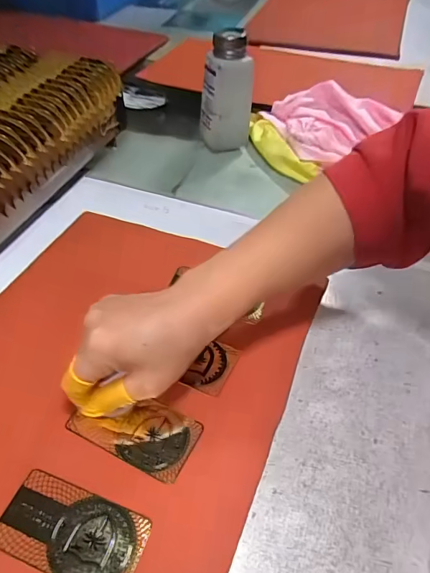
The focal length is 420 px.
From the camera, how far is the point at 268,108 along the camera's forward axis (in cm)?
63.2

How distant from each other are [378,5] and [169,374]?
1.087 meters

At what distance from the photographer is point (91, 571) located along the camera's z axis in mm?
210

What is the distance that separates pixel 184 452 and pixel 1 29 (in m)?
0.965

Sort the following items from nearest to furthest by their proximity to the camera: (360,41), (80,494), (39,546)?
(39,546), (80,494), (360,41)

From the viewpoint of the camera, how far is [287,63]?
2.622 feet

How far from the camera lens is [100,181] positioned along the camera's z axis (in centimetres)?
52.2

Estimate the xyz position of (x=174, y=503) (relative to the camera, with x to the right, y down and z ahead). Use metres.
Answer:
(-0.025, 0.134, 0.244)

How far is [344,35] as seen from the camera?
3.575ft

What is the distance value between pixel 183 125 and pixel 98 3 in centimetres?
45.8

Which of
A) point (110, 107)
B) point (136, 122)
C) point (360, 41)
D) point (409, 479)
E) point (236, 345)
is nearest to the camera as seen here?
point (409, 479)

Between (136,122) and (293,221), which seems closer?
(293,221)

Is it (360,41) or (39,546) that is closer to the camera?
(39,546)

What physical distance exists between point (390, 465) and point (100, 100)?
0.475 m

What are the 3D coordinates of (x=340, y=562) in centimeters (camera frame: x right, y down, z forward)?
(7.2, 16.1, 23.3)

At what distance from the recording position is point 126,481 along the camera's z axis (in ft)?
0.814

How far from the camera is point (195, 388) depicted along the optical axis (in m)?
0.304

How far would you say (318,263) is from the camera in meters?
0.297

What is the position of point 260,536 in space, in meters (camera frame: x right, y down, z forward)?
(0.028, 0.151, 0.240)

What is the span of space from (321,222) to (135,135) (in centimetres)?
43.4

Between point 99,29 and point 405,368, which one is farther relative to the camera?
point 99,29

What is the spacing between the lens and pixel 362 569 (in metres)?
0.232

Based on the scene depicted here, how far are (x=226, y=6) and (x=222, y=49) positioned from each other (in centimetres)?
59.5
